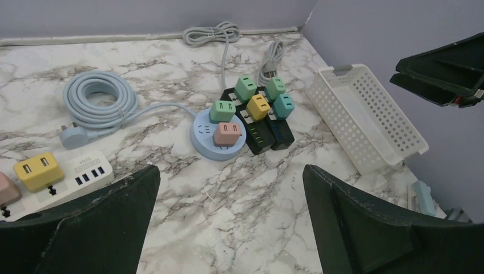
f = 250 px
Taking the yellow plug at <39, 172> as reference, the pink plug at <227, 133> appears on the right side in the photo.
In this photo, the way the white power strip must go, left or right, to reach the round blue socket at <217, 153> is right.
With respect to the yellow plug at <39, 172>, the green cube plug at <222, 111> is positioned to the right in the frame.
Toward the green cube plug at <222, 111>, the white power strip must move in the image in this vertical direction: up.
